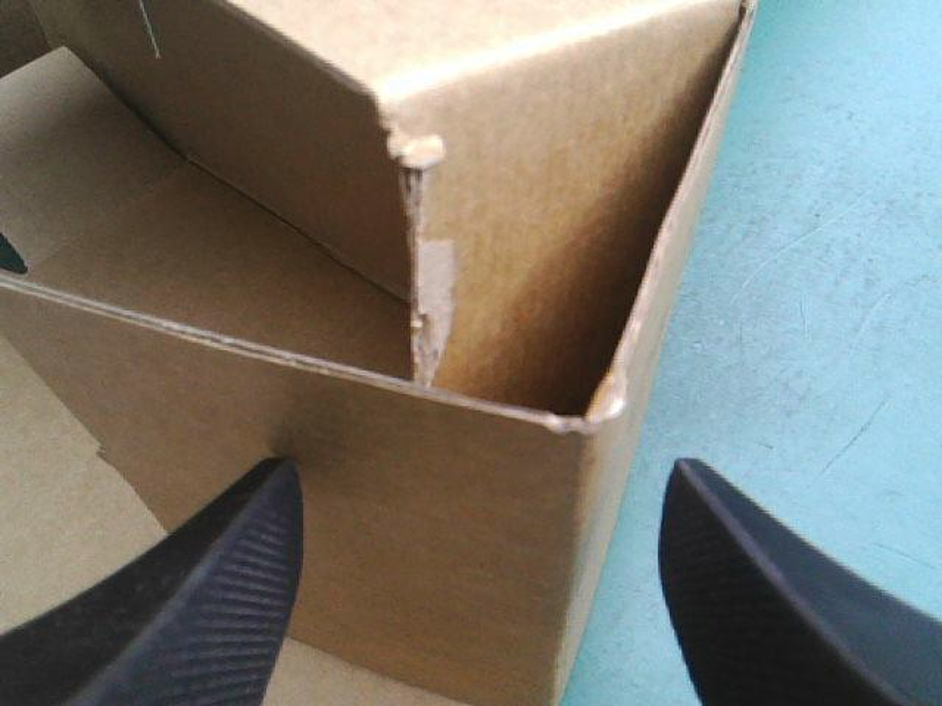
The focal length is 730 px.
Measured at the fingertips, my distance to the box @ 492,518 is 8 mm.
